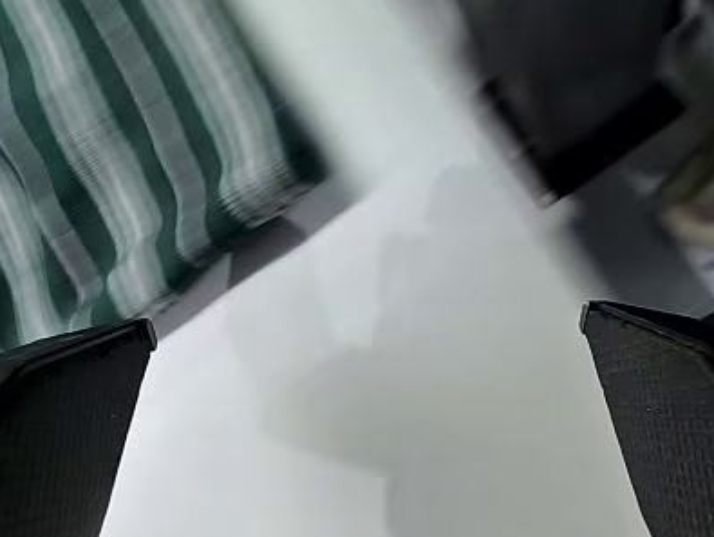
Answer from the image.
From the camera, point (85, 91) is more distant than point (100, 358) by 9.5 cm.
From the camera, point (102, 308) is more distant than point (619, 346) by 8.2 cm.
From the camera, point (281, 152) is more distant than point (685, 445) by 8.9 cm.
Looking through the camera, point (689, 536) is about 7.0 cm away.
